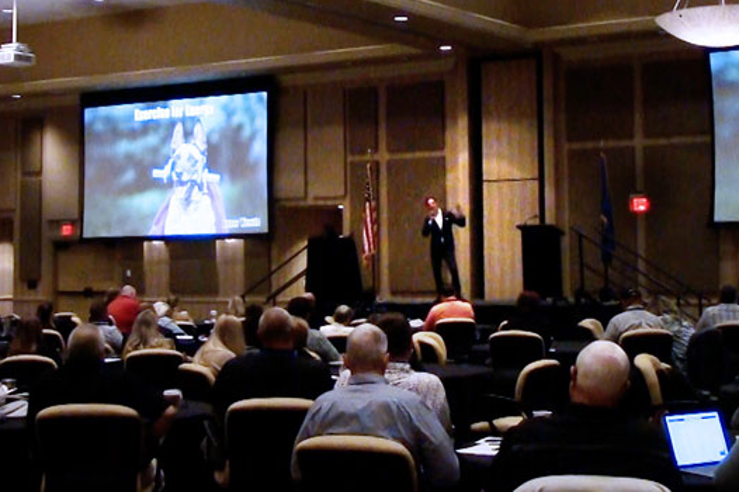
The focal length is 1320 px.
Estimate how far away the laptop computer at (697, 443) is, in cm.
500.8
